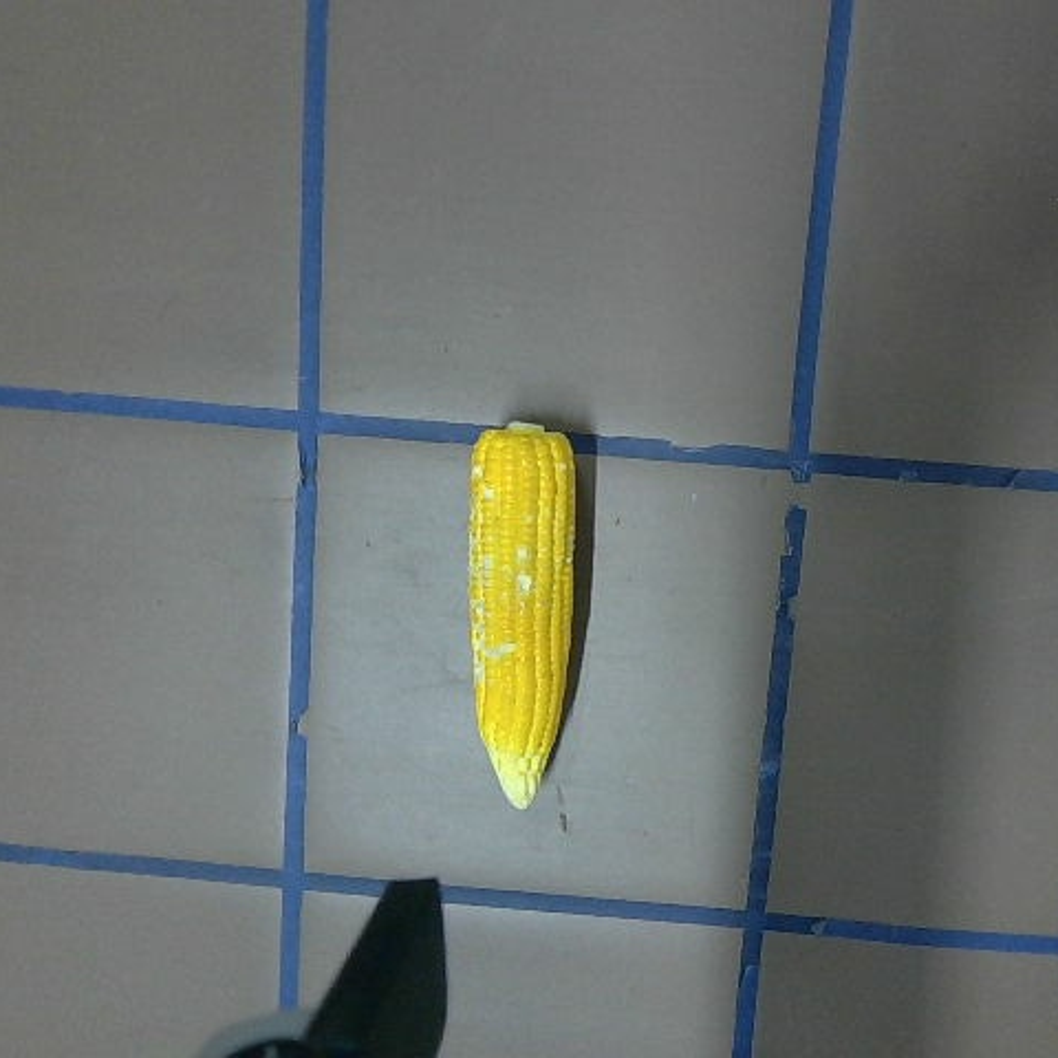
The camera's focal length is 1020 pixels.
the corn end-to-end length = 7.6 inches
the corn width across = 1.9 inches
depth at the corn = 18.8 inches
